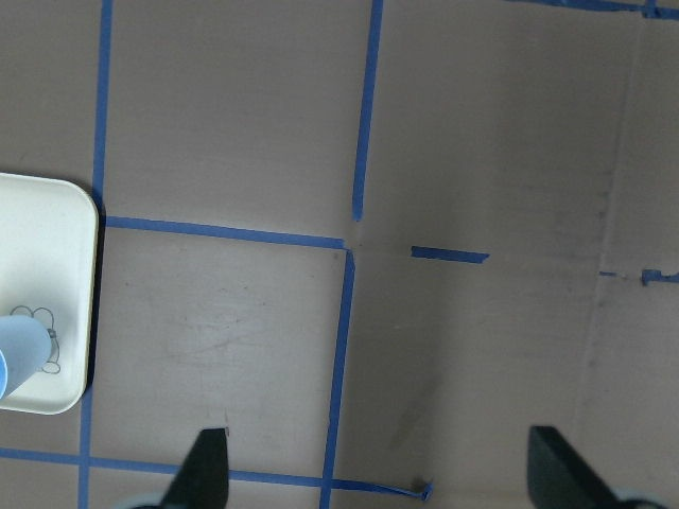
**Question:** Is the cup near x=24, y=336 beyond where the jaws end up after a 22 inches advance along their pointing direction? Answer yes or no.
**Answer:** No

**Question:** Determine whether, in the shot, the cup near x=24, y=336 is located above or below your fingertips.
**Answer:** The cup near x=24, y=336 appears above the fingertips in the shot.

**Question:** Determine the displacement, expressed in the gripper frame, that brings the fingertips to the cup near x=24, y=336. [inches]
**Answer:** In the tool frame, the offset from the fingertips to the cup near x=24, y=336 is 11.4 inches to the left, 1.6 inches down and 10.4 inches forward.

